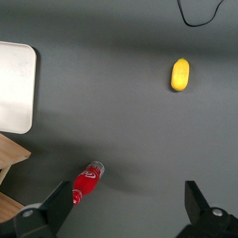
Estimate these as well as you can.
In the left-right direction, the yellow lemon-like fruit seen at (x=179, y=75) is displaced from the claw by 11.8 centimeters to the right.
The forward offset of the yellow lemon-like fruit seen at (x=179, y=75) from the gripper's fingertips along the tool axis is 38.0 centimeters.
The approach-axis offset between the TCP and the small red bottle seen at (x=87, y=180) is 30.8 centimeters.
Aligning the TCP with the small red bottle seen at (x=87, y=180) requires a shift to the left.
To point straight at the yellow lemon-like fruit seen at (x=179, y=75), the robot's hand shifts in its camera picture up.
